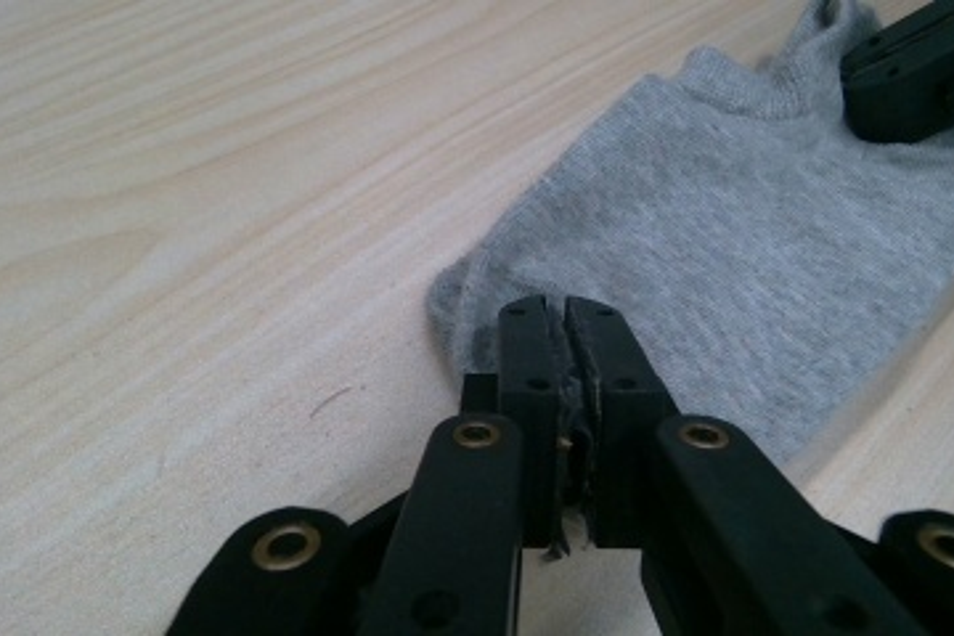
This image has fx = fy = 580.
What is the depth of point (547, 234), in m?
0.118
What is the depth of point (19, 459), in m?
0.105
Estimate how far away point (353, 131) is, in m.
0.152
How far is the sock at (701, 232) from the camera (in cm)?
12.2
